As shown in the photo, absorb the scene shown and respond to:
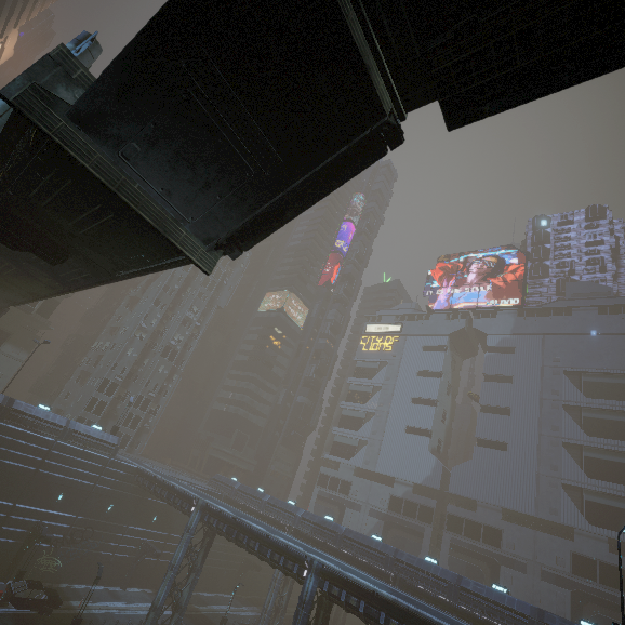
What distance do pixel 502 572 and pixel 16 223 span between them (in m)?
64.7

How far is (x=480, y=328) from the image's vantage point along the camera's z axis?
70.7m

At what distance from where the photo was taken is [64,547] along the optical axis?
111 ft

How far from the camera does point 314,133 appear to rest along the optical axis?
8411mm

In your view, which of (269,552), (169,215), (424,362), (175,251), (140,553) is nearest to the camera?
(169,215)

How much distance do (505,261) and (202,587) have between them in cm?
8076

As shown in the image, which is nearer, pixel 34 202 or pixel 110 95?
pixel 110 95

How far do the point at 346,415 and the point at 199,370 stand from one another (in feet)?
113

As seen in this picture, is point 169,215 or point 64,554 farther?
point 64,554

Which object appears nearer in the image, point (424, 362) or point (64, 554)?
point (64, 554)

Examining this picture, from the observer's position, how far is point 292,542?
85.8 feet

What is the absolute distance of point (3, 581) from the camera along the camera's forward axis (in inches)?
1171

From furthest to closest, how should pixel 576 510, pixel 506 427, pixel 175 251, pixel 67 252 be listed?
pixel 506 427 > pixel 576 510 > pixel 67 252 > pixel 175 251

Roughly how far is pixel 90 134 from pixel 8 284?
18837 millimetres

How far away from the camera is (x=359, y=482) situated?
65600mm

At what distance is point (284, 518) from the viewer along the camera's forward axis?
4209 cm

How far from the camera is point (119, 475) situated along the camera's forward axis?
38117 millimetres

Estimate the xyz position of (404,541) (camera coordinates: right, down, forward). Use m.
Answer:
(15.11, 37.55, 56.15)

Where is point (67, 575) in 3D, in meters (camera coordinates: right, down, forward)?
(-24.99, 26.84, 33.89)

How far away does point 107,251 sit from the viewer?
39.3ft

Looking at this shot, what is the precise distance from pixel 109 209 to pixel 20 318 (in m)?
53.1

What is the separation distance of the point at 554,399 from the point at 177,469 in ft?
215

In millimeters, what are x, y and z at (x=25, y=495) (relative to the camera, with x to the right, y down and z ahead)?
(-27298, 17412, 31688)
